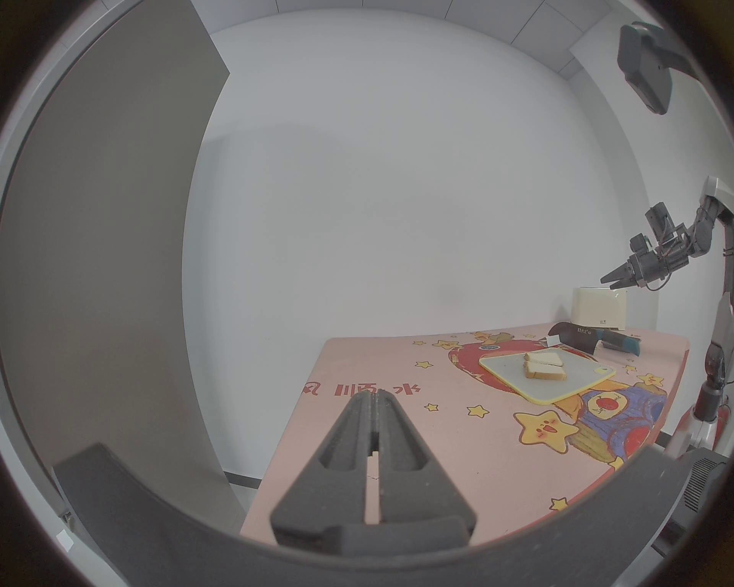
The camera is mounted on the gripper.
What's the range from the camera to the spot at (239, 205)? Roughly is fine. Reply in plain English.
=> From the viewpoint of this photo, the spot at (239, 205) is 58 cm away.
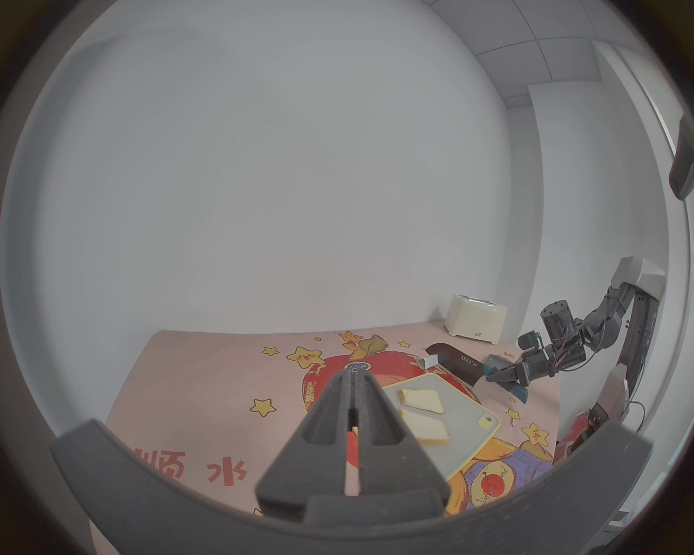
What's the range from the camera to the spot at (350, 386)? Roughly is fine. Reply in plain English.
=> From the viewpoint of this photo, the spot at (350, 386) is 7 cm away.
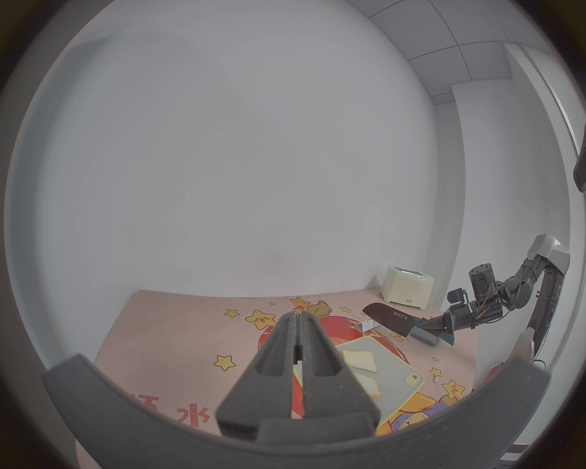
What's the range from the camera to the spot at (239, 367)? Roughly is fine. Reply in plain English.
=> From the viewpoint of this photo, the spot at (239, 367) is 22 cm away.
